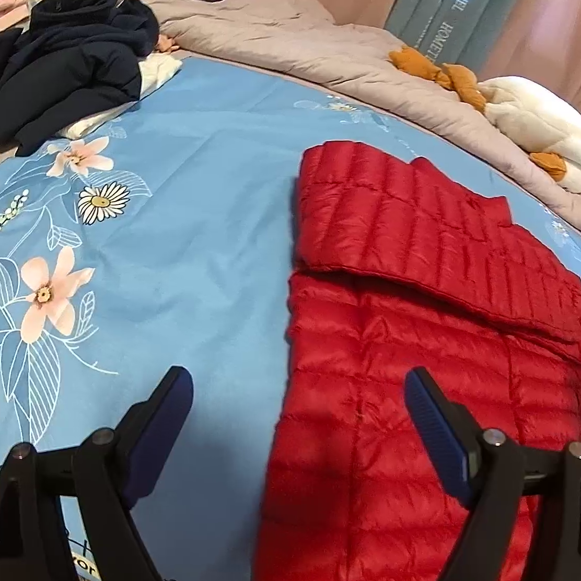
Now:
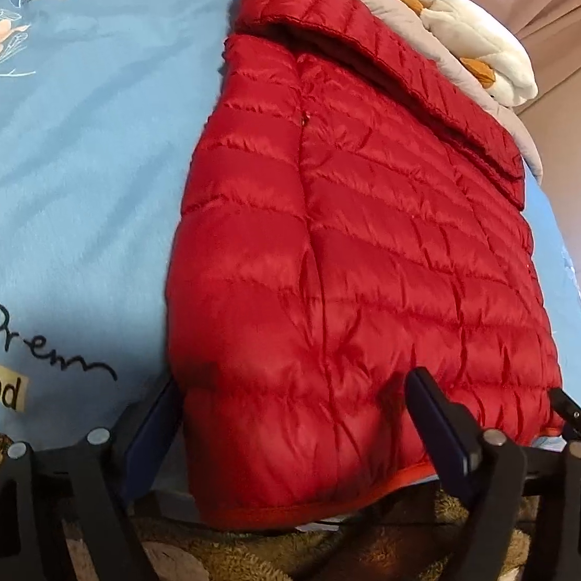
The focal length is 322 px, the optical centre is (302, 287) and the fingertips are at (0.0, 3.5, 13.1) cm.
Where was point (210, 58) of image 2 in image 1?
[275, 318]
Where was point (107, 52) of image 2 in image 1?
[175, 332]
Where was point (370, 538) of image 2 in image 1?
out of view
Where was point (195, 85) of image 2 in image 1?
[264, 368]
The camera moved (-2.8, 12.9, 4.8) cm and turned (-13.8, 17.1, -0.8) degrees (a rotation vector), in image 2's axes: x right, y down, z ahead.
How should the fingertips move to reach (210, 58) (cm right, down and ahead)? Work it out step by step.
Match in image 1: (275, 318)
Lens distortion: too large to triangulate
Depth: about 17.7 cm
Right of the camera: about -6.5 cm
Down from the camera: about -16.2 cm
From the fingertips = (right, down, depth) - fingertips = (-6.5, -16.2, 17.7) - (0.0, 3.5, 13.1) = (-6.5, -19.7, 4.6) cm
Between the fingers? no
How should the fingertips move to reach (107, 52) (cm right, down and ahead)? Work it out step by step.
Match in image 1: (175, 332)
Lens distortion: too large to triangulate
Depth: about 13.0 cm
Right of the camera: about -12.1 cm
Down from the camera: about -14.6 cm
From the fingertips = (right, down, depth) - fingertips = (-12.1, -14.6, 13.0) - (0.0, 3.5, 13.1) = (-12.1, -18.1, -0.1) cm
Between the fingers? no
